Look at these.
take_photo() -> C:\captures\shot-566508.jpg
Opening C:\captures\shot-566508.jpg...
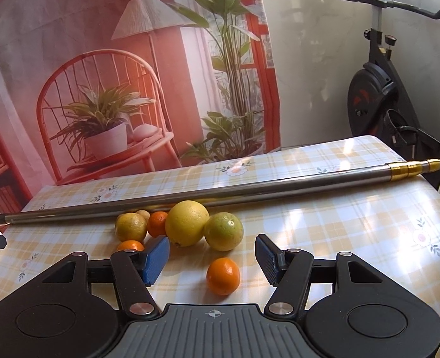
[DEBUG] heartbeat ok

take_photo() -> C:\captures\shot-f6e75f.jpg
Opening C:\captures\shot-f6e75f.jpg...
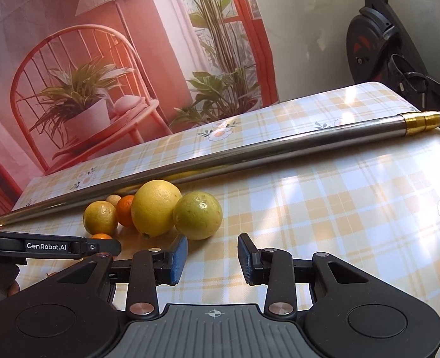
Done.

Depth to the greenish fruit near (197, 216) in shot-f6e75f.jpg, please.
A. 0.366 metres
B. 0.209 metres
B. 0.209 metres
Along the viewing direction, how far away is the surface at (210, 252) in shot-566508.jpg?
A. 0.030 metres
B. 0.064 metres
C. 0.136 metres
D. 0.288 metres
D. 0.288 metres
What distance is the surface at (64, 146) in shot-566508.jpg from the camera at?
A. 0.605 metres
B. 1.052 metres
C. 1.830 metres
A. 0.605 metres
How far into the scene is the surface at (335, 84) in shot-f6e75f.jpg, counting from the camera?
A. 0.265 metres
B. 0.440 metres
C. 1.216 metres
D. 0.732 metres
C. 1.216 metres
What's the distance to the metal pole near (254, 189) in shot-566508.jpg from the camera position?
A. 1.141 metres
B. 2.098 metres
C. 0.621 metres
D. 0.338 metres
D. 0.338 metres
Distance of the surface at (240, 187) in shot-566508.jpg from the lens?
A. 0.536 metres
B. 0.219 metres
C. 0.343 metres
C. 0.343 metres
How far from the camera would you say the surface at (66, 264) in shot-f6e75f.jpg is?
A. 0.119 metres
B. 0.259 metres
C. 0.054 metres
B. 0.259 metres
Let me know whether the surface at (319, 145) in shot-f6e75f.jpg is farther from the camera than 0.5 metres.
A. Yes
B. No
B. No
